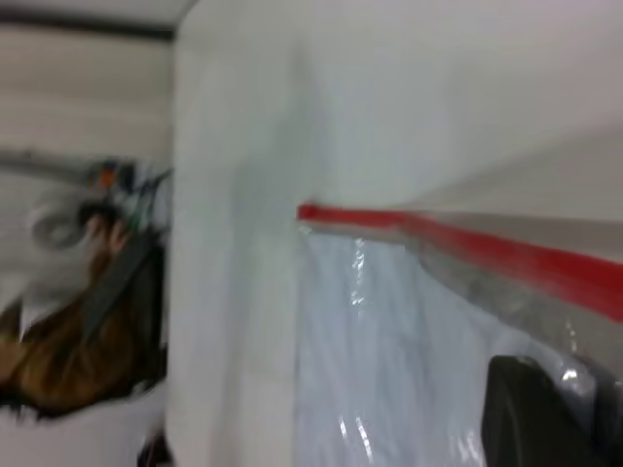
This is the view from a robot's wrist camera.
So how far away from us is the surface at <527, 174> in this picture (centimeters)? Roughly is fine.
About 21 centimeters.
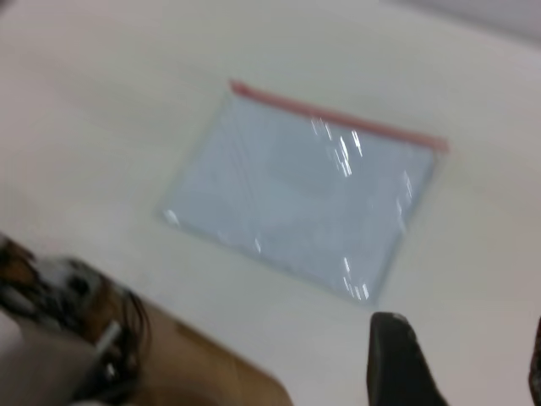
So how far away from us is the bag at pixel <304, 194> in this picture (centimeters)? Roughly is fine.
About 66 centimeters.
